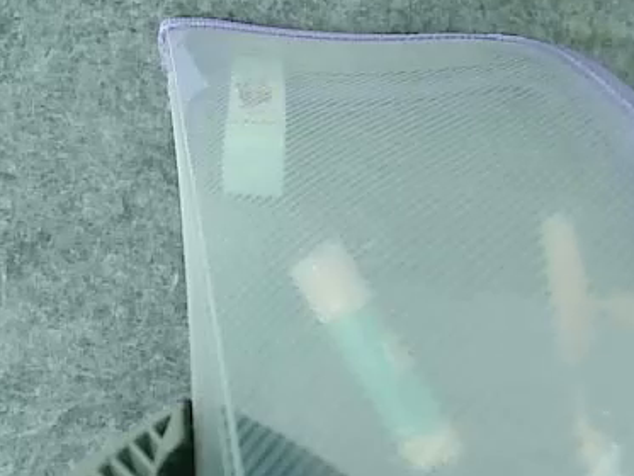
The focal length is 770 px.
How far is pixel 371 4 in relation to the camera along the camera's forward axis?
255 mm

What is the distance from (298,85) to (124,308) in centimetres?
8.8

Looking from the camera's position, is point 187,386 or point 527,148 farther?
point 187,386

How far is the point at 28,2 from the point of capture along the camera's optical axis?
0.23 m

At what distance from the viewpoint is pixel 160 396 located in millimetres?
247

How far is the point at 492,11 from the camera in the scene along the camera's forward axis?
0.866 feet

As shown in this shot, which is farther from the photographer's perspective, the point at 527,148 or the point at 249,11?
the point at 249,11

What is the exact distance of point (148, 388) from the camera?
246mm

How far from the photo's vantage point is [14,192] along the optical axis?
23.5cm

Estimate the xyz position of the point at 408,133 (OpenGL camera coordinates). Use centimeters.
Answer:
(2.6, 3.0, -22.7)

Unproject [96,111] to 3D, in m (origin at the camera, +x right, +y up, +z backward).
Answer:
(-0.069, 0.039, -0.239)

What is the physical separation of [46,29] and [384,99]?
0.343ft

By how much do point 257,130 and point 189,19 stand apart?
0.158 feet

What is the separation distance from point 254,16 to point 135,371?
119 mm

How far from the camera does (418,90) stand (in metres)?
0.24

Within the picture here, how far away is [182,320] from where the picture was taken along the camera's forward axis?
0.25 meters

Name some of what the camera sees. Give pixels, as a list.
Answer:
- pouch (446, 237)

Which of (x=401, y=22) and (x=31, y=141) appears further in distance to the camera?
(x=401, y=22)
